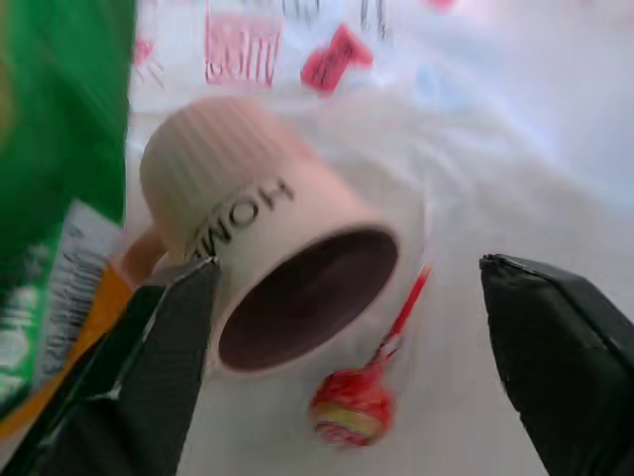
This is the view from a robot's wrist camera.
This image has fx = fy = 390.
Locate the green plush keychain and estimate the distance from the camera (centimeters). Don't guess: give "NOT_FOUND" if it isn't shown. NOT_FOUND
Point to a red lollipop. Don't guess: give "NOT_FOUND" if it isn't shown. 357,407
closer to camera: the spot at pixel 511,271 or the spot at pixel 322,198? The spot at pixel 511,271.
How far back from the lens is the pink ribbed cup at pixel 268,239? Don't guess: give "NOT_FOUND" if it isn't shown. About 10.9cm.
